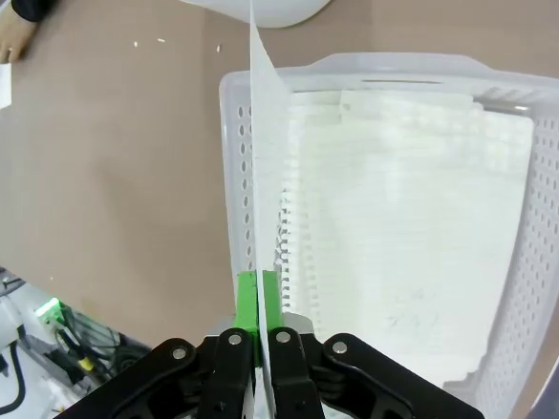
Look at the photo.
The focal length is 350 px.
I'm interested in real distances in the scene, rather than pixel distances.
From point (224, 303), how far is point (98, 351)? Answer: roughly 0.642m
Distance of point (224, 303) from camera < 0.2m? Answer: no
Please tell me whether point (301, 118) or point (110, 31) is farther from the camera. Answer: point (110, 31)
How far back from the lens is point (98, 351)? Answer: roughly 0.764m
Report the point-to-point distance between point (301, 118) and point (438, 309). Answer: roughly 0.189m
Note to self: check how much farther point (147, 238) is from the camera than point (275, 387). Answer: roughly 0.289m
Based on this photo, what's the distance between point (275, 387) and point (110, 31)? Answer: roughly 0.387m
